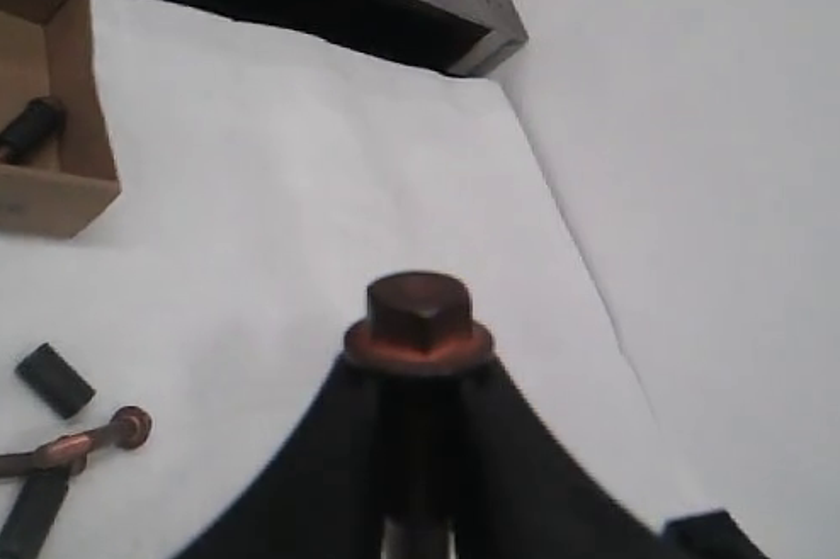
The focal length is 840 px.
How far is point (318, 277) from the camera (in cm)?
58.3
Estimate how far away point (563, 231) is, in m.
0.891
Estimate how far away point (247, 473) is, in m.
0.463
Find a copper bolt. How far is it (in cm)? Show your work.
Location: (126, 430)
Endpoints: (43, 468), (150, 417)
Span in pixels = √((150 - 43)² + (468 - 417)²) = 119 px
Real span ≈ 5.8 cm
Depth = focal length · real span / span in pixels = 840 · 5.8 / 119 = 40.9 cm
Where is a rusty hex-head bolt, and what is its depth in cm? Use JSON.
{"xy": [417, 332], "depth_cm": 10.6}
